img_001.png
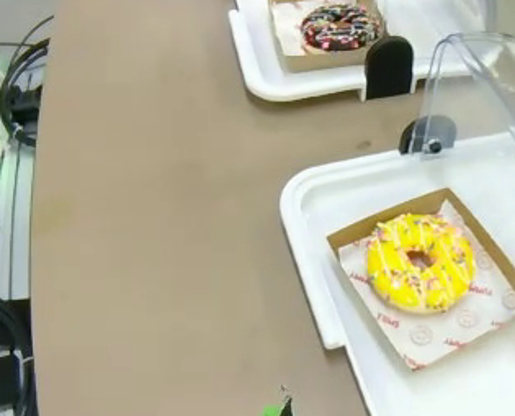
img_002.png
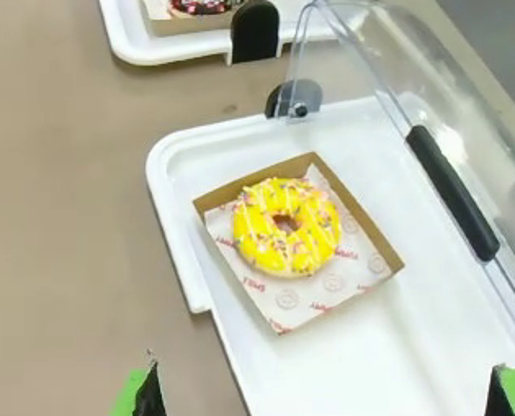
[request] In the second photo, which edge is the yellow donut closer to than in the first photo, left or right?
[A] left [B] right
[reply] A
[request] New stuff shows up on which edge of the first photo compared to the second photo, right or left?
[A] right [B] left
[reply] B
